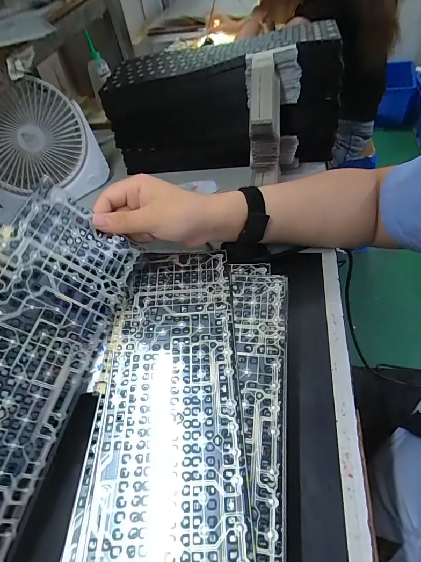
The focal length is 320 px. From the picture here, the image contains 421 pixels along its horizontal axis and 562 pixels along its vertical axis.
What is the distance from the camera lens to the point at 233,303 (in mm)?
336

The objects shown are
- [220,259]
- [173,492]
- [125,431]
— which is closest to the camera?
[173,492]

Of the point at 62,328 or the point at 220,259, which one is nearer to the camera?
the point at 62,328

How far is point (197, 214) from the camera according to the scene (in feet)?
1.056

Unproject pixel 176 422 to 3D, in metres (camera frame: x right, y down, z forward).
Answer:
(-0.028, 0.120, 0.268)

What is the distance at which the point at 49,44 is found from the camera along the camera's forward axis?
409mm

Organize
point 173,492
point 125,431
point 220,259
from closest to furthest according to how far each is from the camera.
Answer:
1. point 173,492
2. point 125,431
3. point 220,259

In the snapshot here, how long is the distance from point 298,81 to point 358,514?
514 mm

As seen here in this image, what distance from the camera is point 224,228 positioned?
0.347 metres

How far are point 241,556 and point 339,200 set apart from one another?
0.348 m

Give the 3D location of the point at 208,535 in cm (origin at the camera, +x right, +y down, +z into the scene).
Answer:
(-0.2, 17.7, 22.0)

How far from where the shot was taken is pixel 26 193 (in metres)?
0.524

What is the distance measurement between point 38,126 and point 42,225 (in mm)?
295

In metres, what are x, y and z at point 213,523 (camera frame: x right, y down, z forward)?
(0.002, 0.172, 0.224)

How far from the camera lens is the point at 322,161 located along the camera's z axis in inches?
21.42

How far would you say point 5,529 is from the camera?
0.236 m

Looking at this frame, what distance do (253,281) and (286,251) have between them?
96 mm

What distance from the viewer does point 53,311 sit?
0.280 m

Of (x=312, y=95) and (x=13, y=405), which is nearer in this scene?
(x=13, y=405)

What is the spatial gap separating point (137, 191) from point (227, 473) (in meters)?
0.265

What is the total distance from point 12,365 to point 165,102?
0.452m

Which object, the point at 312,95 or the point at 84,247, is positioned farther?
the point at 312,95

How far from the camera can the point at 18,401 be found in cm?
25.4
